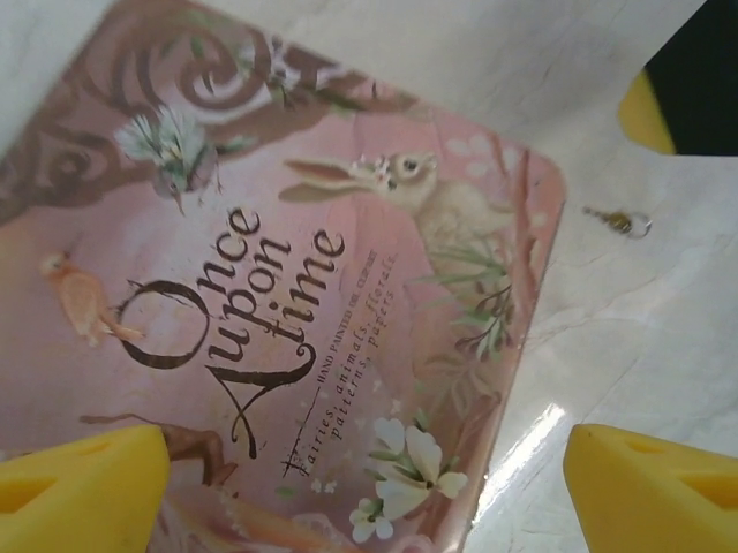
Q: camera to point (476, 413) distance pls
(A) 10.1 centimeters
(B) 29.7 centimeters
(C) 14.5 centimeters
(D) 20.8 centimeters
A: (C) 14.5 centimeters
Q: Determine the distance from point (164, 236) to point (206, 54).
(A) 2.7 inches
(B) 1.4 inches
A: (A) 2.7 inches
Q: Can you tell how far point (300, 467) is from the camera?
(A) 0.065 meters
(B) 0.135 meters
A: (B) 0.135 meters
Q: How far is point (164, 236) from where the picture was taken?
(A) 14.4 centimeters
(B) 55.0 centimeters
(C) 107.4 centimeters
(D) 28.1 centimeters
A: (A) 14.4 centimeters
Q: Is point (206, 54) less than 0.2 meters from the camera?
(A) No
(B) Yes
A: (B) Yes
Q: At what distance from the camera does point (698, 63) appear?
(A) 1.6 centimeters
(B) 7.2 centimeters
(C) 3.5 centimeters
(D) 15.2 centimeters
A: (D) 15.2 centimeters
